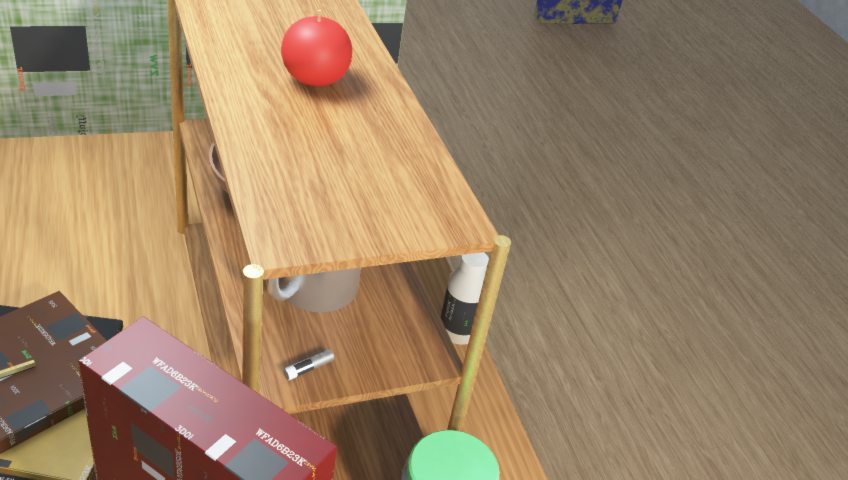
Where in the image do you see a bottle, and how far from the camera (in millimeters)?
(463, 296), 983 millimeters

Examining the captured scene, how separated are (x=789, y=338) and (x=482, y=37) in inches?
59.11

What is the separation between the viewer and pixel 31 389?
85.3 centimetres

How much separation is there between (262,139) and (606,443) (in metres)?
1.27

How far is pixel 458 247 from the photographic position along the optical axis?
0.67 meters

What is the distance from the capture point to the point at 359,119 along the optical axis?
0.78 meters

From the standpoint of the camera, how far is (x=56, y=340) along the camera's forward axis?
0.90 m

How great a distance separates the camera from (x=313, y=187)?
2.289 feet

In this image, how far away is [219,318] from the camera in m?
1.00

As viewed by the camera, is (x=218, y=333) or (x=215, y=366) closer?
(x=215, y=366)

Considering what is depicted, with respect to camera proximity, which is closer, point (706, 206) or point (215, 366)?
point (215, 366)

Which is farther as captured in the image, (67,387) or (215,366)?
(67,387)

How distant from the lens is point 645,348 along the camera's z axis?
2.02 metres

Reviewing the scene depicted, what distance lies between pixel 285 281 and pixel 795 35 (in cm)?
320.1

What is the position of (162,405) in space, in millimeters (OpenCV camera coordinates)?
(-165, 104, 565)

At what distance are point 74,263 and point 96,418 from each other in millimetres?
479

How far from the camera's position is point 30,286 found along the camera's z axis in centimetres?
100.7

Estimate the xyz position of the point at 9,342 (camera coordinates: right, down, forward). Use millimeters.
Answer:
(-412, 102, 893)
